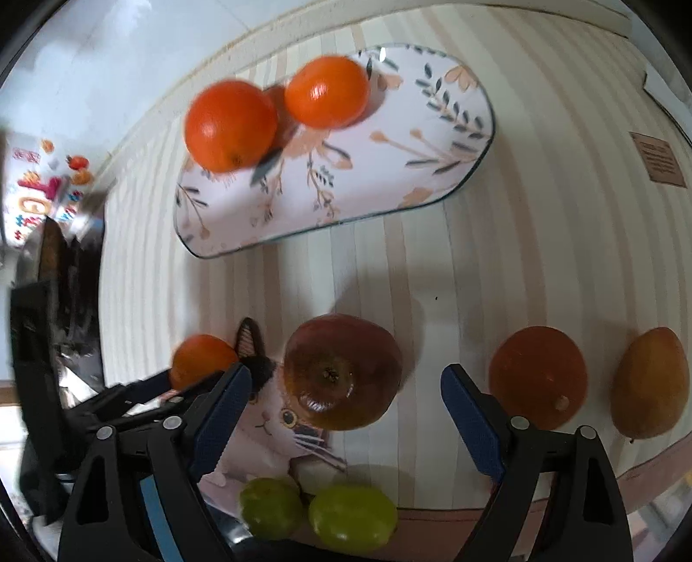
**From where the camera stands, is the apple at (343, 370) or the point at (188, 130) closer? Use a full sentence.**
Checking the apple at (343, 370) against the point at (188, 130), the one with less depth is the apple at (343, 370).

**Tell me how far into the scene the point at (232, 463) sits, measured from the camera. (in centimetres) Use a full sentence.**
From the lens, the point at (232, 463) is about 20.1 cm away.

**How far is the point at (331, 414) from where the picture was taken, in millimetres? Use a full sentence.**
Along the camera's viewing axis, the point at (331, 414) is 116 mm out.

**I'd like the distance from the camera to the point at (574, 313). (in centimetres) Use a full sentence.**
The z-distance from the camera to the point at (574, 313) is 12.1 cm.

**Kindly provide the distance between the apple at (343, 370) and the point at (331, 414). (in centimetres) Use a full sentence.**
In the real scene, the apple at (343, 370) and the point at (331, 414) are separated by 2.3 cm, point to point.

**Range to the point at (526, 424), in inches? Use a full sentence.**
In camera coordinates, the point at (526, 424) has a depth of 2.5 in.

